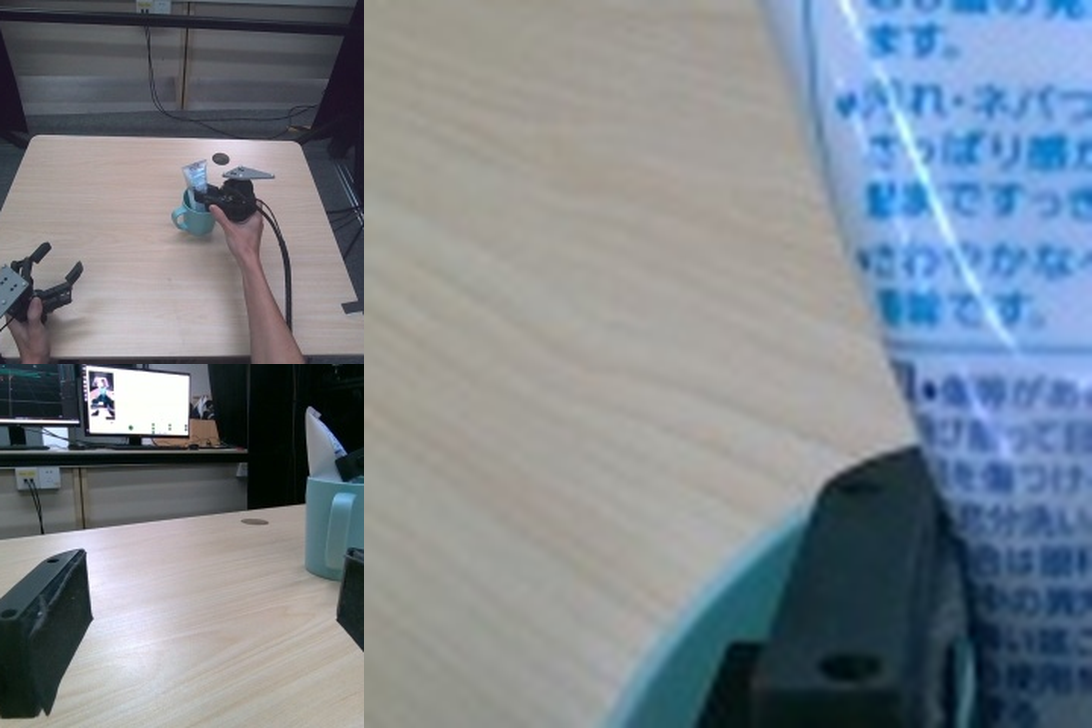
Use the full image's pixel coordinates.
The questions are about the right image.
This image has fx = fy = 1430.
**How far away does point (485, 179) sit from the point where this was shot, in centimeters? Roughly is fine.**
Approximately 41 centimeters.

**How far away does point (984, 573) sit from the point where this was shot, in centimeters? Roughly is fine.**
Approximately 9 centimeters.

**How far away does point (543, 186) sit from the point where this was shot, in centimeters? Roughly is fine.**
Approximately 40 centimeters.

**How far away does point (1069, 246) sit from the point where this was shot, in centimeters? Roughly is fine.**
Approximately 8 centimeters.

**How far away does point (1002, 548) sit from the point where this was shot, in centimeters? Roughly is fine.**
Approximately 8 centimeters.

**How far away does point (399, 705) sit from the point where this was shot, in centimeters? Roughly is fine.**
Approximately 27 centimeters.

